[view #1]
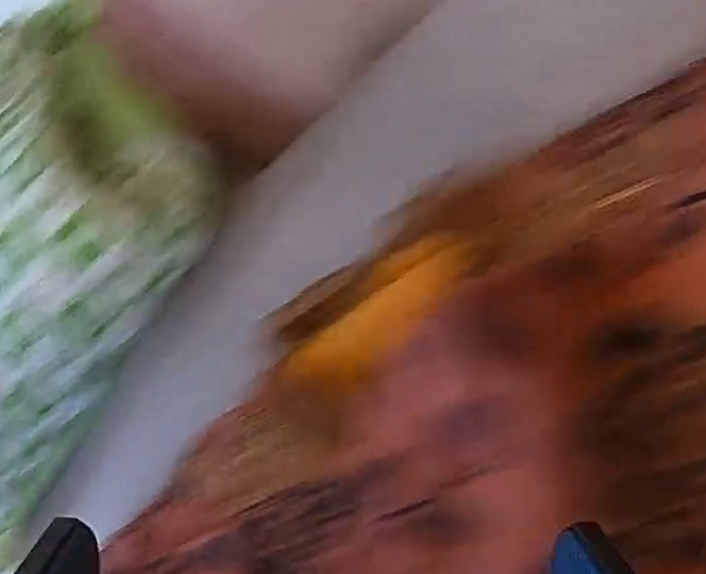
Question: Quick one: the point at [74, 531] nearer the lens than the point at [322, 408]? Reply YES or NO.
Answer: YES

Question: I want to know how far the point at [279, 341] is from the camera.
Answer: It's roughly 0.318 metres from the lens.

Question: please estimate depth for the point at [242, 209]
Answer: About 0.491 metres from the camera.

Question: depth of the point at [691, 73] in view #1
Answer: Roughly 0.210 metres from the viewpoint.

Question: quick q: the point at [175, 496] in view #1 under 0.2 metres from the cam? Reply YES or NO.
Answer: NO

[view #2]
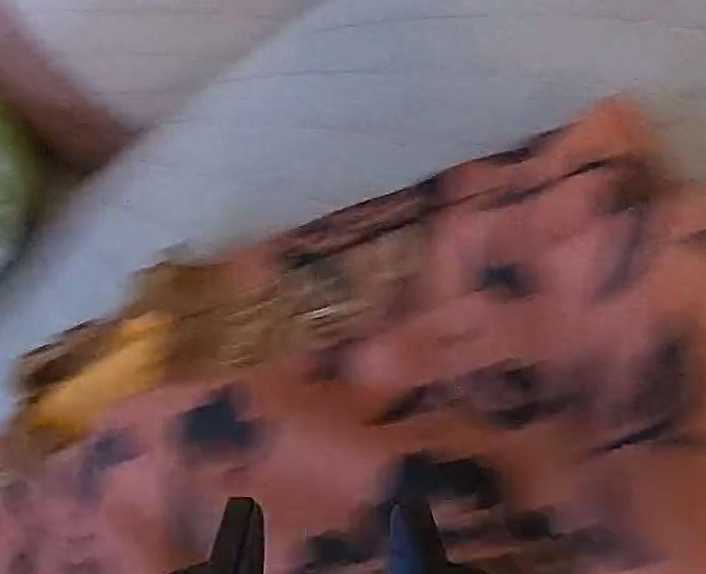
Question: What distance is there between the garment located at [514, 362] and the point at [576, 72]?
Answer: Somewhere around 0.128 metres.

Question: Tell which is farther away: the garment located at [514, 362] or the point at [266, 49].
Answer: That would be the point at [266, 49].

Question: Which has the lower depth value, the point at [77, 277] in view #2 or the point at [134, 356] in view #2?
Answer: The closer one is the point at [134, 356] in view #2.

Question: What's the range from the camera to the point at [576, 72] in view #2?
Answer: The point at [576, 72] in view #2 sits about 0.224 metres away.

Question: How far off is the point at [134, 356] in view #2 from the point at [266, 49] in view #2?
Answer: That's roughly 0.229 metres.

